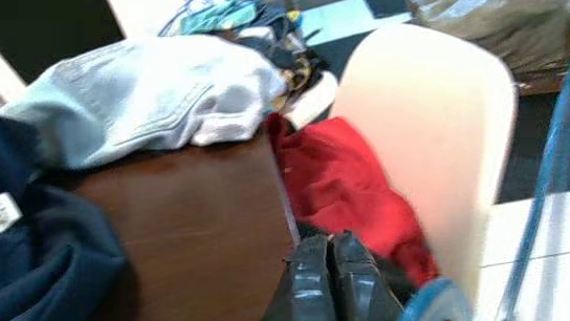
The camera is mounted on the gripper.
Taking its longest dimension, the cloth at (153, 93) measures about 20 centimetres.
